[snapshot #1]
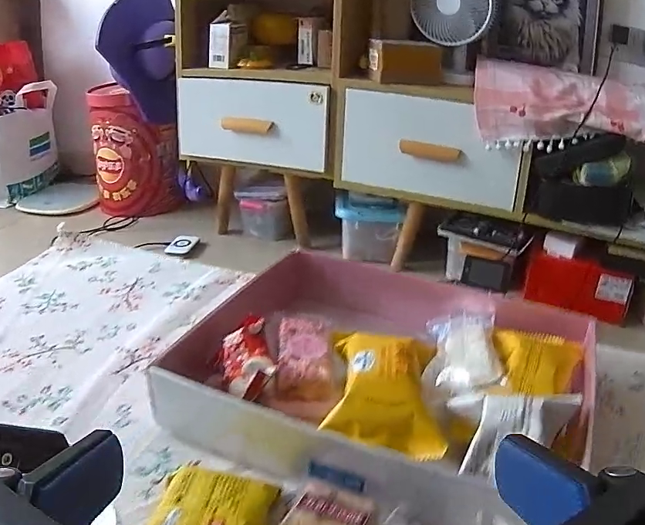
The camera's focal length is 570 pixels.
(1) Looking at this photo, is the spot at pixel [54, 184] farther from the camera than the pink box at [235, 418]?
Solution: yes
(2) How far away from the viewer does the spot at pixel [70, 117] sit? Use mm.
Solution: The camera is 1711 mm from the spot at pixel [70, 117].
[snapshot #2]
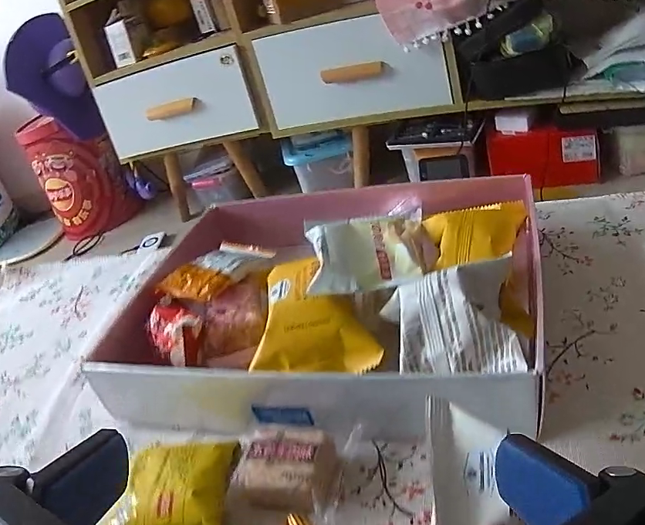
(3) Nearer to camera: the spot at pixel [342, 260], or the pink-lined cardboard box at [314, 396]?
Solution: Going with the pink-lined cardboard box at [314, 396].
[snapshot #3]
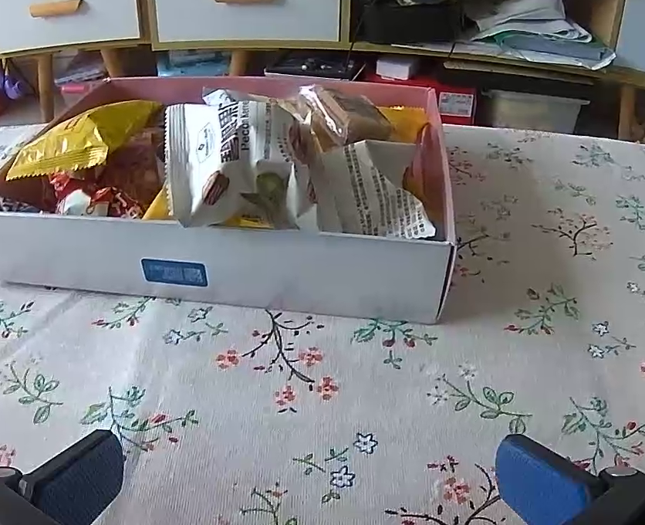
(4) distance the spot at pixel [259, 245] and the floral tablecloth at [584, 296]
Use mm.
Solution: They're about 174 mm apart.
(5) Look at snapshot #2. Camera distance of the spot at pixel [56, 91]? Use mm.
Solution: 1248 mm or so.
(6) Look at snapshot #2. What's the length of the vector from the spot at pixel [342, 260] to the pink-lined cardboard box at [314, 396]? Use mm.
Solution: About 83 mm apart.
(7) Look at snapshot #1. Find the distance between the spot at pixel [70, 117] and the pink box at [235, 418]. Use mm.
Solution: About 1705 mm apart.
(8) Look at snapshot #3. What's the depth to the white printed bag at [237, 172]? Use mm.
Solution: About 238 mm from the camera.
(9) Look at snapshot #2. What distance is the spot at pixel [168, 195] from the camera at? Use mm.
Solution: That's 1544 mm.
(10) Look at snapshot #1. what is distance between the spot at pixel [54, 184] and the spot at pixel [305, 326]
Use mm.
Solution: About 1581 mm.
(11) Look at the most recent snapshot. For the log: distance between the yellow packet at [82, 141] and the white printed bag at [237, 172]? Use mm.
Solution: Estimated: 99 mm.
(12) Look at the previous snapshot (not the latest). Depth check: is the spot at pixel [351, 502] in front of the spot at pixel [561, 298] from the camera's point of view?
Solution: yes
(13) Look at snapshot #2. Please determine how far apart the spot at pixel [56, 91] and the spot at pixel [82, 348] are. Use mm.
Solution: Around 1062 mm.
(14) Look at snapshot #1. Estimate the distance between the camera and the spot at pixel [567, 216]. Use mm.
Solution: Around 1034 mm.
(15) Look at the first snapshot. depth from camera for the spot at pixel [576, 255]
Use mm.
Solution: The camera is 1084 mm from the spot at pixel [576, 255].
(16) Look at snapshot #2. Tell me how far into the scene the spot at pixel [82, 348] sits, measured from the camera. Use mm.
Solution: That's 422 mm.
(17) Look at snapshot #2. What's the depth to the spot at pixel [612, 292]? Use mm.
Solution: 321 mm or so.
